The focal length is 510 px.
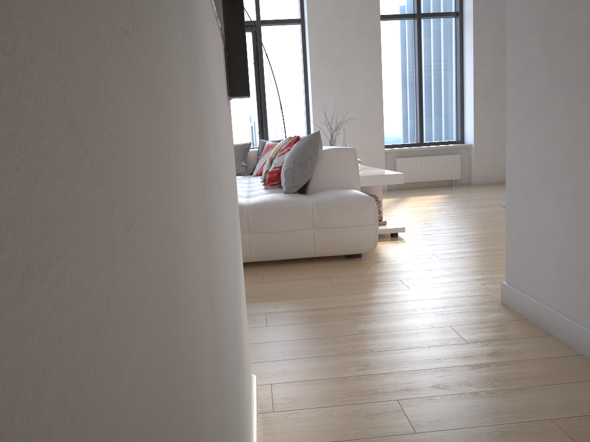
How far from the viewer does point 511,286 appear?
226cm

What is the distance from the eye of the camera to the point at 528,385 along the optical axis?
5.19ft

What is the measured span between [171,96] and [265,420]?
4.26ft

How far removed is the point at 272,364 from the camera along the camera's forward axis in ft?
6.04

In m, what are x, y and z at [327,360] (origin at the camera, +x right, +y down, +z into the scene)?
(0.12, 0.51, 1.85)

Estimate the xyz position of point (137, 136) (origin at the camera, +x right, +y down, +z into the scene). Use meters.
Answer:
(-0.07, -0.04, 0.24)

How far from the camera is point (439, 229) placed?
4.23 metres

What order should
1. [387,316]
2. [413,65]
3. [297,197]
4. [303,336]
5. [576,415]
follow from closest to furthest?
[576,415]
[303,336]
[387,316]
[297,197]
[413,65]

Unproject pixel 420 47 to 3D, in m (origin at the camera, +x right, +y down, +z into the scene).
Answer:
(1.82, -2.51, 7.40)

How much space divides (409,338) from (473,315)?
38 centimetres

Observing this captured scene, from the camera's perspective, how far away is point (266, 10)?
726 cm

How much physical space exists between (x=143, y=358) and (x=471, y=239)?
3801 millimetres

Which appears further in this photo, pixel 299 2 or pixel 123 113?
pixel 299 2

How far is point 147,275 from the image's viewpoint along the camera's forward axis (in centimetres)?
24

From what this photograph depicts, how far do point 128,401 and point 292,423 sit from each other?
53.3 inches

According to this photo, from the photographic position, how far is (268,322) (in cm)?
228

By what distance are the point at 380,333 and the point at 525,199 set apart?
32.0 inches

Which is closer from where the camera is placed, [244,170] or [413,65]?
[244,170]

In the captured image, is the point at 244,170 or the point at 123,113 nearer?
the point at 123,113

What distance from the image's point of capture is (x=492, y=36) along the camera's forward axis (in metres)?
7.12

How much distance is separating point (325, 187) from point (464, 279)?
1321 millimetres

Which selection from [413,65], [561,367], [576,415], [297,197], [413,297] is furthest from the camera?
[413,65]

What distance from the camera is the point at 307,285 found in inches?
111
